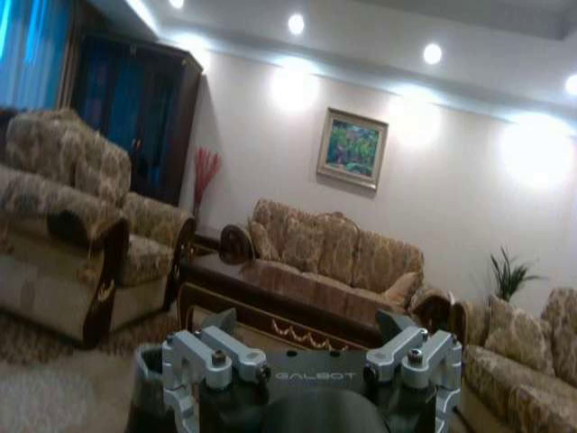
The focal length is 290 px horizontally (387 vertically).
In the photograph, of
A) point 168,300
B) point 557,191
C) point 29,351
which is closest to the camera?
point 29,351

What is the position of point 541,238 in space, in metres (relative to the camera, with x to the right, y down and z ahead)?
(2.892, 0.153, 3.355)

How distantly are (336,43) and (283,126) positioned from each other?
99.3cm

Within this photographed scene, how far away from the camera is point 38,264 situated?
68.41 inches

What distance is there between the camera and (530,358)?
2037mm

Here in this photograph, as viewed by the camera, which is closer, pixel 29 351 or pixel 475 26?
pixel 29 351

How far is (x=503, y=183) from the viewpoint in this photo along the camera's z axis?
3438 millimetres

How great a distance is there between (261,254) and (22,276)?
181.9 centimetres

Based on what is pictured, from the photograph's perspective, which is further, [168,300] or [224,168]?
[224,168]

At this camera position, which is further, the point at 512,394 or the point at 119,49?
the point at 119,49

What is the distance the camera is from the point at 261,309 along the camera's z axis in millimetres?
1742

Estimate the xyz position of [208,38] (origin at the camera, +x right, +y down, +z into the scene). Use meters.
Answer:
(-1.144, -1.891, 4.019)

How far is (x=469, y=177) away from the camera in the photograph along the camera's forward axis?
3.502m

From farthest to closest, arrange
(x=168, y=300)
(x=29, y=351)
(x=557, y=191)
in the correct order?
1. (x=557, y=191)
2. (x=168, y=300)
3. (x=29, y=351)

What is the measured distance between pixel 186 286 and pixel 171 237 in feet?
2.444

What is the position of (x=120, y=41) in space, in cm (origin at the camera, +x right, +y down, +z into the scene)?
(-216.1, -170.2, 365.8)

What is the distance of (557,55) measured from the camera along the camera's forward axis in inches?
106.07

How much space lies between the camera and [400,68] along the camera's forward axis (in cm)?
358.1

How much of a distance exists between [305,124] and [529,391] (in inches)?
117.30

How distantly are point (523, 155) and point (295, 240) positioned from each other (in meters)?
2.789

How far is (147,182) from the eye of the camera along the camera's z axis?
3707 millimetres

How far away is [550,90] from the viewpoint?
10.312ft

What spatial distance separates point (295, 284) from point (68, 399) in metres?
1.344
